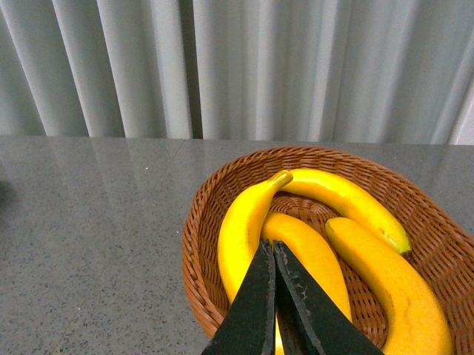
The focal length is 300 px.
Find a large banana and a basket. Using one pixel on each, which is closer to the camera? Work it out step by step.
Large banana: at (328, 188), depth ~ 37.9 cm
Basket: at (441, 255), depth ~ 27.9 cm
Comparison: 27.9 < 37.9
Closer to the camera: basket
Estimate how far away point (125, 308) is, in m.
0.280
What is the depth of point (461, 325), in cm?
23.1
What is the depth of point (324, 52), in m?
0.549
